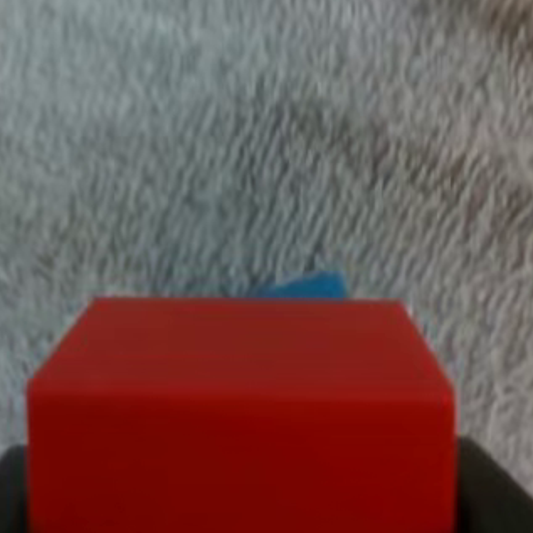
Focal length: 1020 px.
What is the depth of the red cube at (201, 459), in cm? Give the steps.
True size ≈ 3.9 cm
Edges: (29, 459), (454, 459)
Size in the image = 454 − 29 = 425 px
Distance = focal length × true size / size in the image = 1020 × 3.9 / 425 = 9.4 cm
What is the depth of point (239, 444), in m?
0.093
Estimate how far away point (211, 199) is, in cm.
18.7
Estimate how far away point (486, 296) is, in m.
0.188
